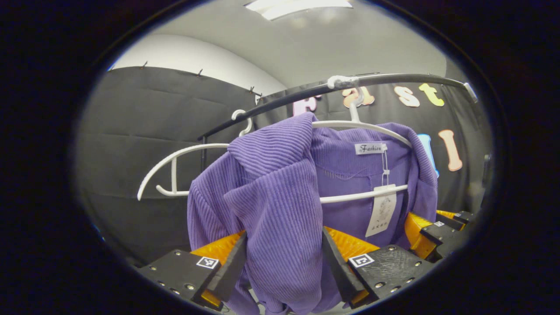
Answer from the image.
From this vantage point, how far off is the spot at (385,174)? A rough figure will do. Use a full sentence.
Answer:
From the look of it, the spot at (385,174) is 16 centimetres from the camera.
How much farther from the camera is the spot at (215,62) than the spot at (250,203)? A rough figure will do. Use a full sentence.
Answer:
Along the optical axis, the spot at (215,62) is offset behind the spot at (250,203) by 104 centimetres.
what depth is the purple ribbed cardigan at pixel (280,192) at
A rough figure will do. Use a full sentence.
Answer:
From the viewpoint of this photo, the purple ribbed cardigan at pixel (280,192) is 10 centimetres away.
